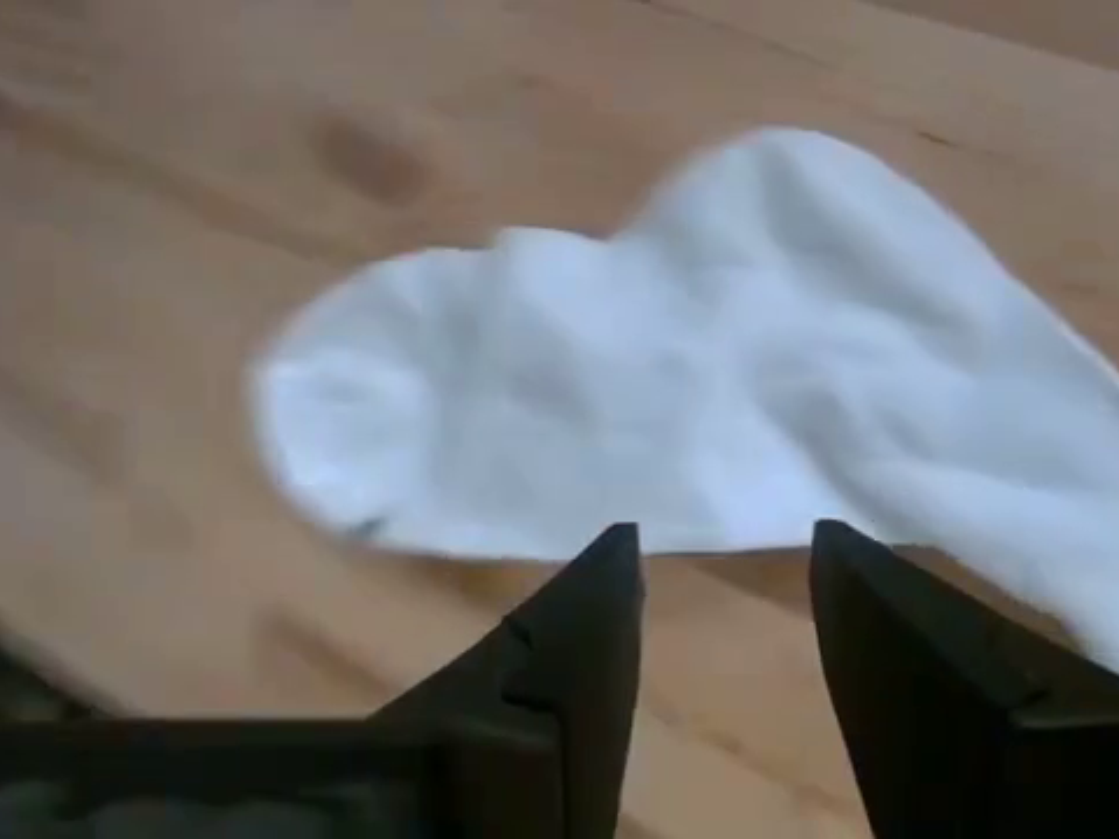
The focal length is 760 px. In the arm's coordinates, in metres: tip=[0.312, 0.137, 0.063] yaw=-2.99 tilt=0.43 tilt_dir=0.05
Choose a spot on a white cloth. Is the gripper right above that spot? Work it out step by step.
White cloth: pixel (756, 369)
Where the gripper would land: (836, 425)
Offset right in the picture: about -0.019 m
Offset up in the picture: about 0.011 m
Picture right, in the arm's axes = (cos(yaw), sin(yaw)) = (cos(-2.99), sin(-2.99)) = (-0.989, -0.151)
Picture up, in the arm's axes = (-sin(yaw), cos(yaw)) = (0.151, -0.989)
Move = offset right * picture right + offset up * picture up = -0.019 * (-0.989, -0.151) + 0.011 * (0.151, -0.989) = (0.020, -0.008) m
Target = tip + move = (0.312, 0.137) + (0.020, -0.008) = (0.332, 0.129) m
Distance to move = sqrt(0.020^2 + (-0.008)^2) = 0.022 m
Lined up (within 0.02 m)? 0.022 >= 0.02, so no
